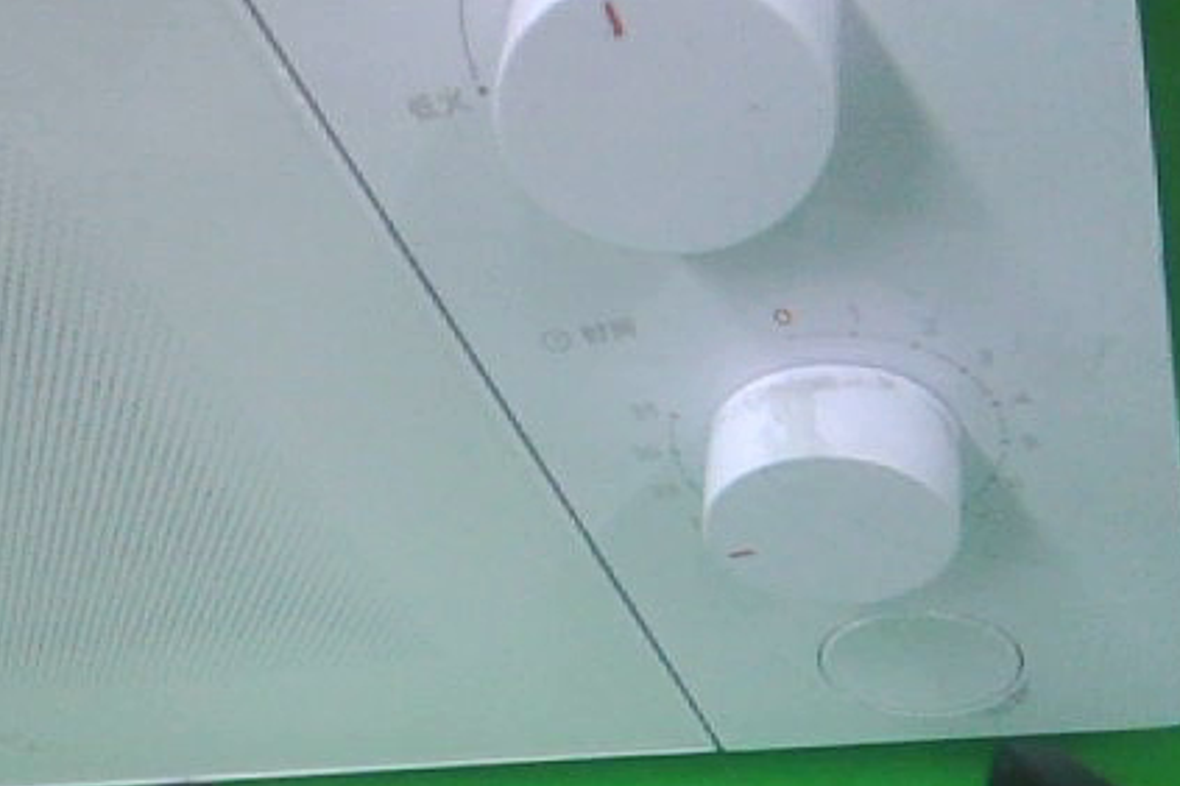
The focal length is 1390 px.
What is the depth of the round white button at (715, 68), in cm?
14.0
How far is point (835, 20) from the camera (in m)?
0.14
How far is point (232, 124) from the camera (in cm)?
17.3
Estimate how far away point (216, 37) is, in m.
0.16
